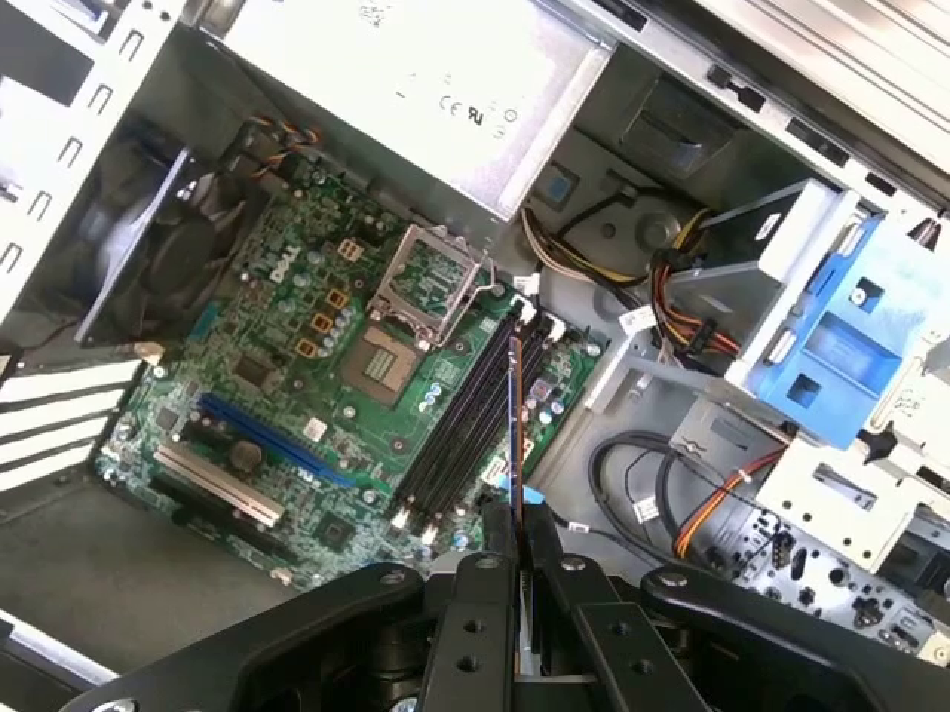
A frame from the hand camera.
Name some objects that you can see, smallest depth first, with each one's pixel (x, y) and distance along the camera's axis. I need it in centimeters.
- black cooling fan: [149, 241]; 23.8 cm
- green computer motherboard: [288, 338]; 37.3 cm

